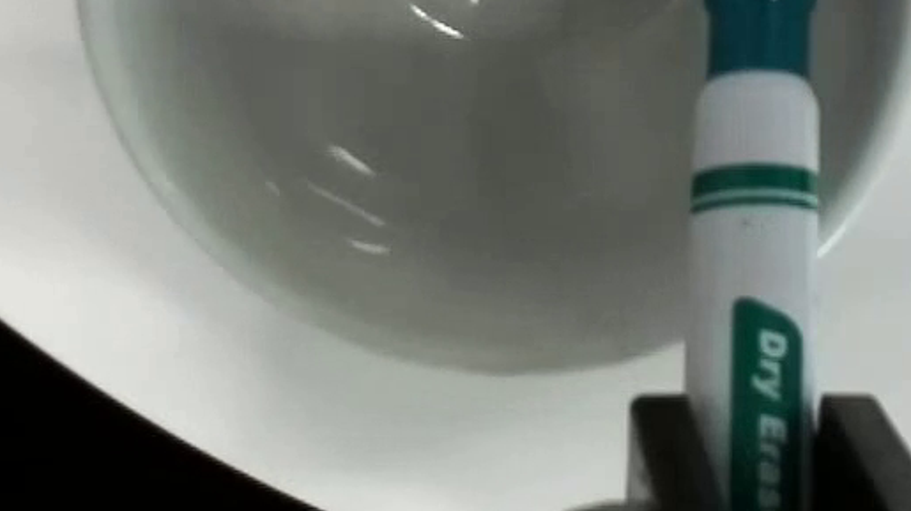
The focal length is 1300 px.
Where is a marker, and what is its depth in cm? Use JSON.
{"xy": [754, 234], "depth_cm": 16.9}
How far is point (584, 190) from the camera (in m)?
0.254
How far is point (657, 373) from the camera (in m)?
0.331
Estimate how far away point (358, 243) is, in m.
0.230
